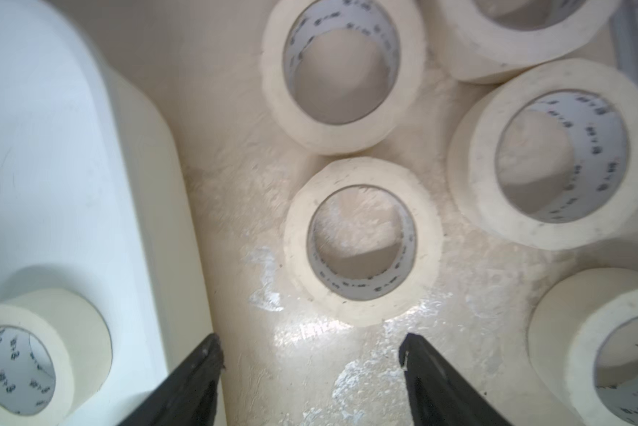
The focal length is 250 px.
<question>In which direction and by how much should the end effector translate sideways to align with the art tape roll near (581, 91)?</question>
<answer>Right 17.1 cm.</answer>
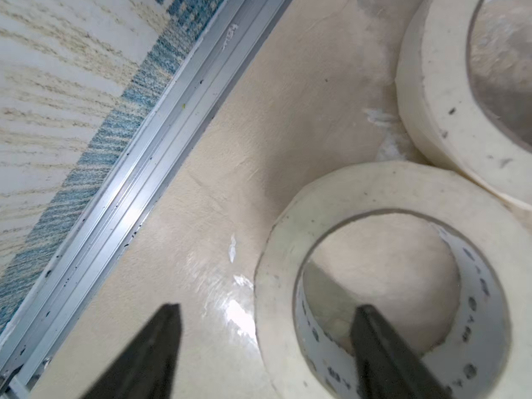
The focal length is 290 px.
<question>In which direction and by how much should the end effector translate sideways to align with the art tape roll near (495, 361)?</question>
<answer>Right 8.3 cm.</answer>
